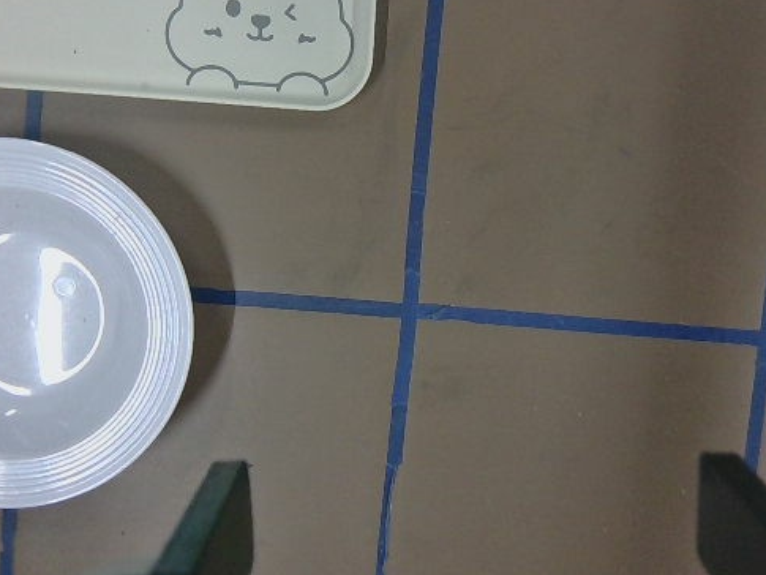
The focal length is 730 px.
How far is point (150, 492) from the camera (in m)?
0.479
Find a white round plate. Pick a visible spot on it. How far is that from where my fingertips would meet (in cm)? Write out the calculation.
Where the fingertips would meet: pixel (469, 473), depth ≈ 16.0 cm
White round plate: pixel (49, 296), depth ≈ 46.1 cm
Forward = object depth − fingertip depth = 46.1 − 16.0 = 30.1 cm
Right of the fingertips ≈ -24.2 cm
Down from the fingertips ≈ -0.3 cm
Distance = √(forward² + right² + down²) = √(30.1² + (-24.2)² + (-0.3)²) = 38.6 cm
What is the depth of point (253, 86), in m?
0.461
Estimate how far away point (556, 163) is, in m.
0.475
